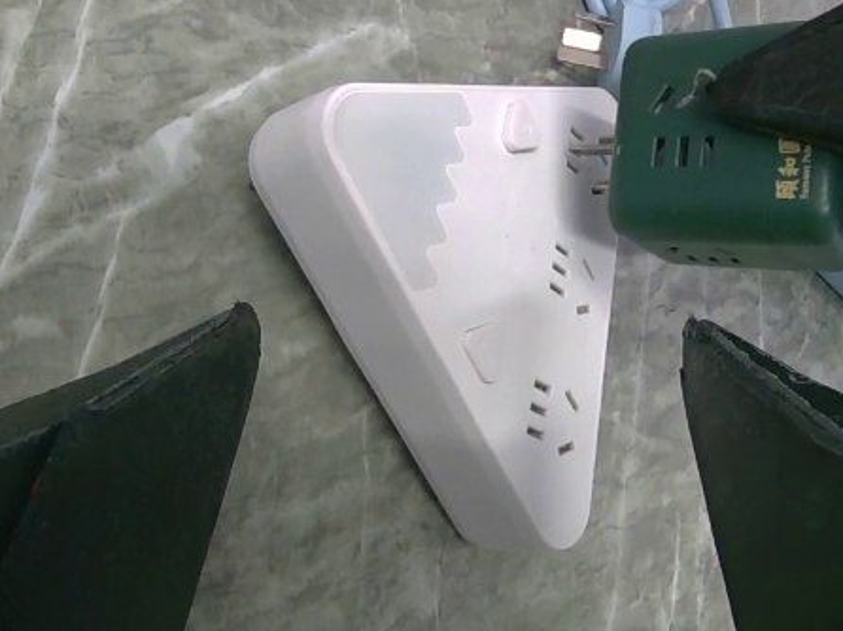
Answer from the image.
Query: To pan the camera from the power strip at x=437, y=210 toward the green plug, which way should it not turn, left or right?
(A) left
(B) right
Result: A
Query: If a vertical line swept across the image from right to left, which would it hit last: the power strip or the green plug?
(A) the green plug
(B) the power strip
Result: B
